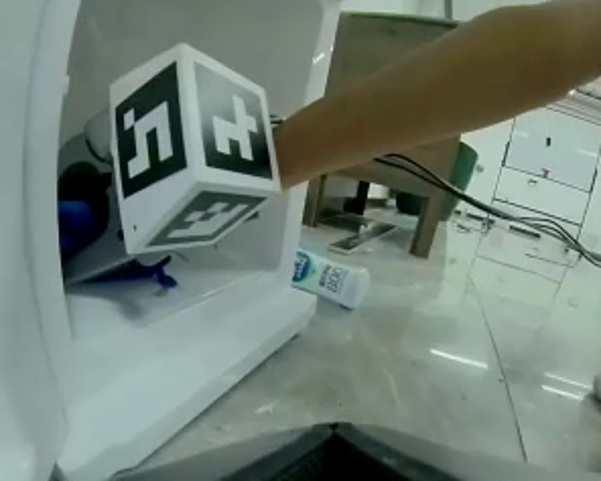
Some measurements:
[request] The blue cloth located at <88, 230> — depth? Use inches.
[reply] 8.0
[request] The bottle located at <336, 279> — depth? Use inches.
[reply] 18.4
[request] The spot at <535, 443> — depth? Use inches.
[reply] 8.2
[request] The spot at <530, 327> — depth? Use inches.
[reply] 19.2
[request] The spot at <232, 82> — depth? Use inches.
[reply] 6.0
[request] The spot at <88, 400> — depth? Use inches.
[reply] 5.9
